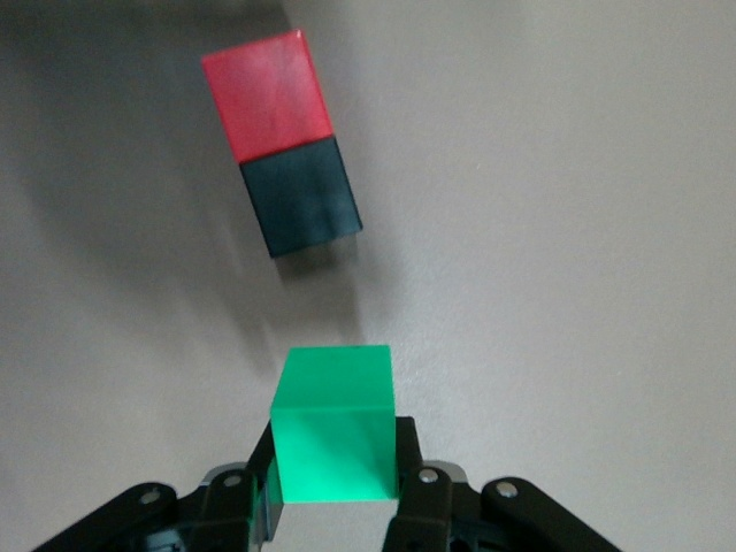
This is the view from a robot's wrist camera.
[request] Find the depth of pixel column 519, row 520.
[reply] 0.096 m
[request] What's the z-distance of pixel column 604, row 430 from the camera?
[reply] 0.229 m
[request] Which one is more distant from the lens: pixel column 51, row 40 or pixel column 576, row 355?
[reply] pixel column 576, row 355
